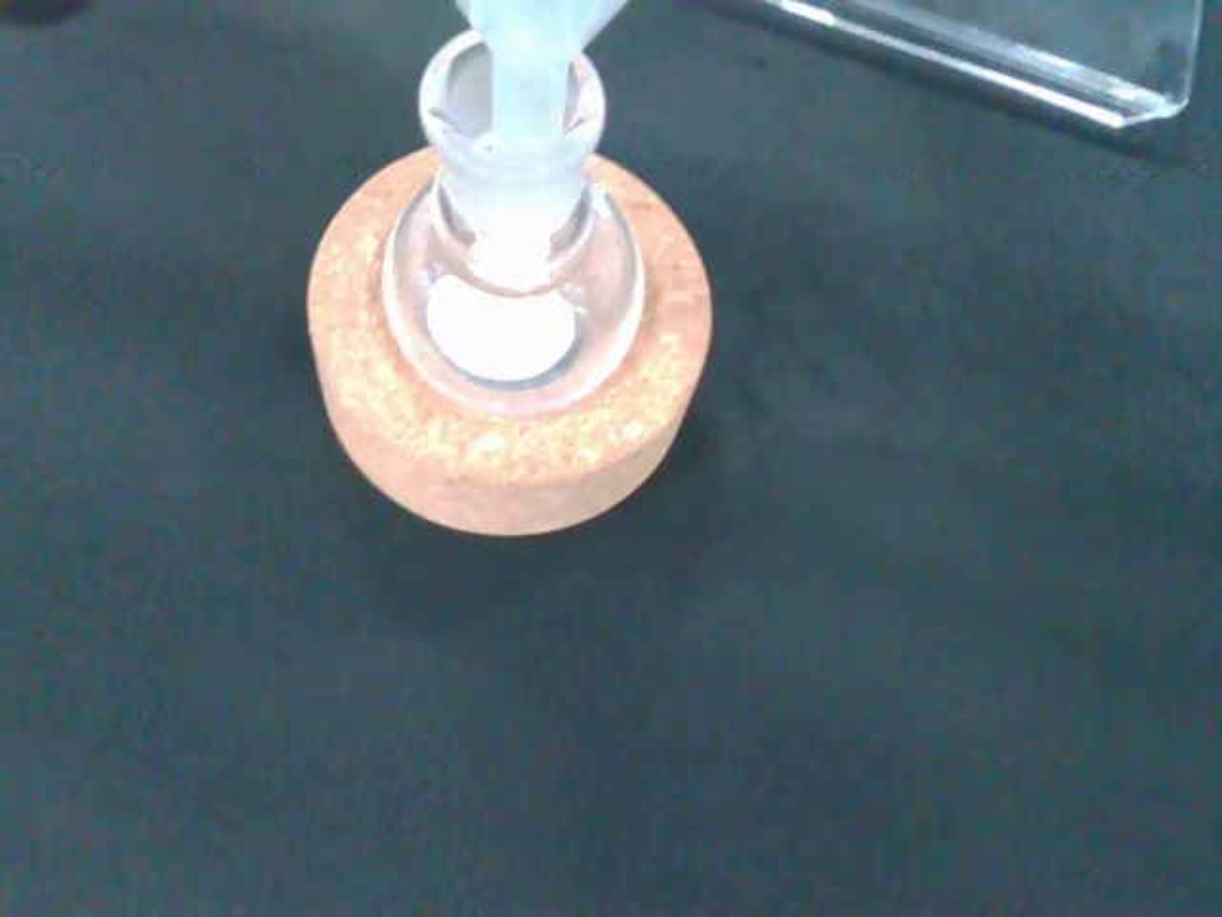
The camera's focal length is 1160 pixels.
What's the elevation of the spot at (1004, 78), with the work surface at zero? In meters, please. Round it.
Its height is 0.00m.
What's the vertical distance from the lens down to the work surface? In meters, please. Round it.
It's 0.23m up.
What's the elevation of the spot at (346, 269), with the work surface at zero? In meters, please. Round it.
It's 0.03m up.
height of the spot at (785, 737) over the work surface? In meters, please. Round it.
It's 0.00m up.
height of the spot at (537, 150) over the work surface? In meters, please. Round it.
It's 0.08m up.
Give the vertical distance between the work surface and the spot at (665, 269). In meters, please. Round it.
Its height is 0.03m.
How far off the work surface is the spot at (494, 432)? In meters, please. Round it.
Its height is 0.03m.
